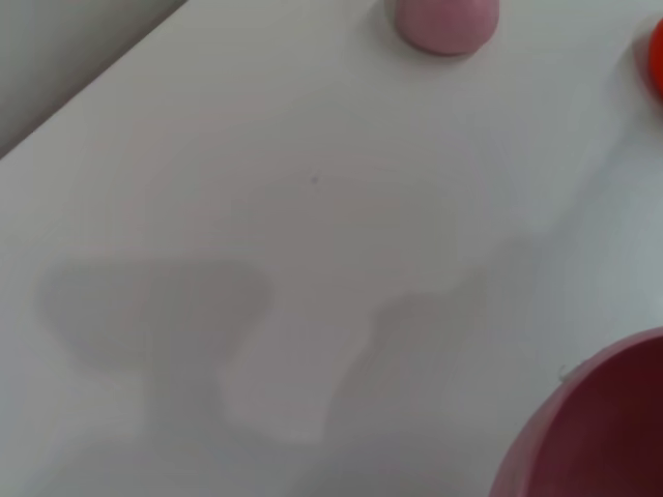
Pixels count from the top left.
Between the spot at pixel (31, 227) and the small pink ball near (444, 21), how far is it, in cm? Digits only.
25.0
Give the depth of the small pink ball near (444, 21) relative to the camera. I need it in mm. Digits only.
361
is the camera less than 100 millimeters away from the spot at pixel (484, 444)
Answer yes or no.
No
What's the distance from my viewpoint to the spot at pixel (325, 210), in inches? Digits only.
13.4
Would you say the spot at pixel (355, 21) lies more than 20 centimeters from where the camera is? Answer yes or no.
Yes
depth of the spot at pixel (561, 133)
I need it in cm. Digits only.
37.0
